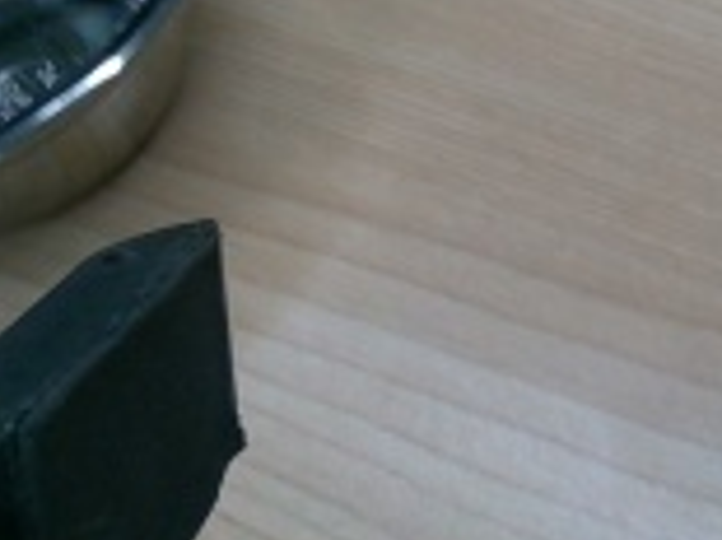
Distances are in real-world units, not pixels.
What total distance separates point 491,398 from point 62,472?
12.0 cm

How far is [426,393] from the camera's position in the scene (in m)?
0.188

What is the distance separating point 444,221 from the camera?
20.7 cm

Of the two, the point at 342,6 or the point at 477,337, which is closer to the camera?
the point at 477,337

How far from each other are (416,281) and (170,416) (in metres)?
0.118

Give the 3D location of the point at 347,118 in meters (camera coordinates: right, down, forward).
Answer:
(-0.002, -0.034, 0.229)

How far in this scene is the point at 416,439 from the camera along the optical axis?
18.3 centimetres

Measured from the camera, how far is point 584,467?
171 mm

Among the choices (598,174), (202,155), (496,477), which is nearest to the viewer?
(496,477)

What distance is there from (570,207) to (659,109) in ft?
0.101

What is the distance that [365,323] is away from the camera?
0.655 feet

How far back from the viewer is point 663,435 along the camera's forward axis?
170mm

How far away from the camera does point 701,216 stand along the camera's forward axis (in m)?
0.190

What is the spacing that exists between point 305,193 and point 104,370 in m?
0.147

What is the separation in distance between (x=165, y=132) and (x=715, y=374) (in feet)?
0.448

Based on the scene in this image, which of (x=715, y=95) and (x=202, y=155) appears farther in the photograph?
(x=202, y=155)

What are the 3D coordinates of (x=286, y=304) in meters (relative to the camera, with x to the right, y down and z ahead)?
(-0.014, 0.007, 0.207)

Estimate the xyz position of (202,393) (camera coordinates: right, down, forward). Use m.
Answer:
(-0.013, 0.011, 0.092)

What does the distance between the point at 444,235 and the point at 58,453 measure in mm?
140

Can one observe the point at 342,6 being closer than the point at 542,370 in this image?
No

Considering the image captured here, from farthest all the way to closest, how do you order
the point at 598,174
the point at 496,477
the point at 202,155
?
the point at 202,155
the point at 598,174
the point at 496,477

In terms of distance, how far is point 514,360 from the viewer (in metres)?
0.186

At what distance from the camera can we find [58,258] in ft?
0.756
